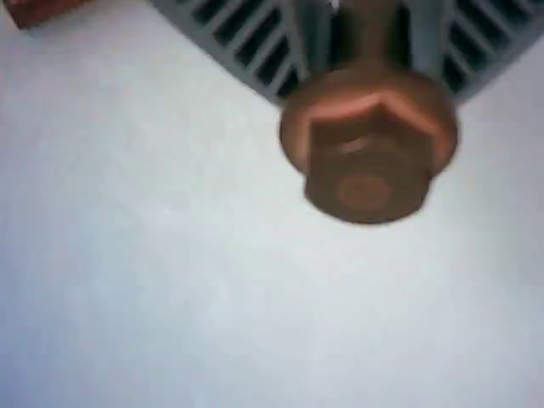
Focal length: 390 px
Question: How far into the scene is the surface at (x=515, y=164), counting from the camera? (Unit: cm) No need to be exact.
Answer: Approximately 17 cm.

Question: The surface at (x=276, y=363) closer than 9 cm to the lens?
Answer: no

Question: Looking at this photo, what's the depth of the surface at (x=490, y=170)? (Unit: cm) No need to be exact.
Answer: It's 17 cm away.

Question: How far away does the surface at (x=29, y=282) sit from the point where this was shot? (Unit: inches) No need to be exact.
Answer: Approximately 8 in.

